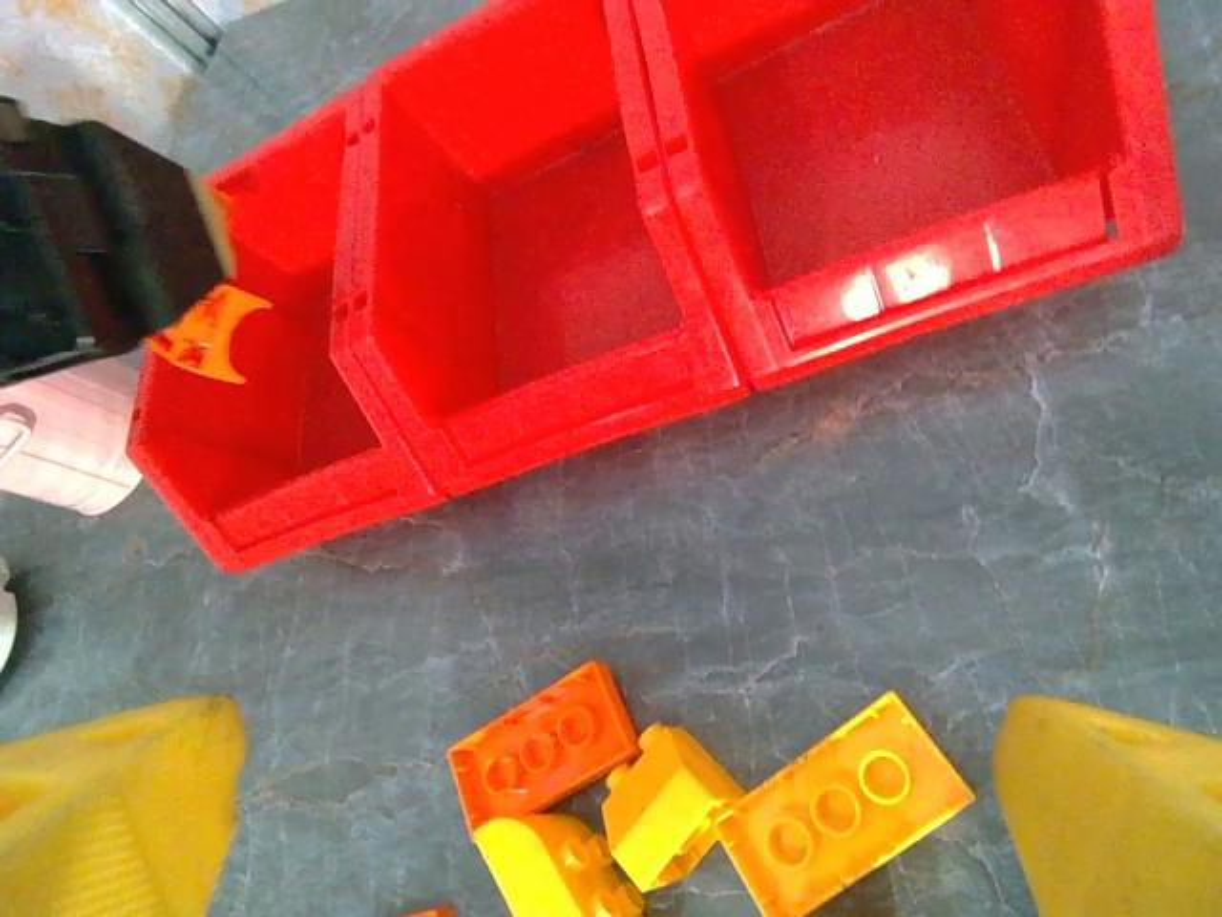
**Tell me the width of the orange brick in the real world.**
roughly 0.034 m

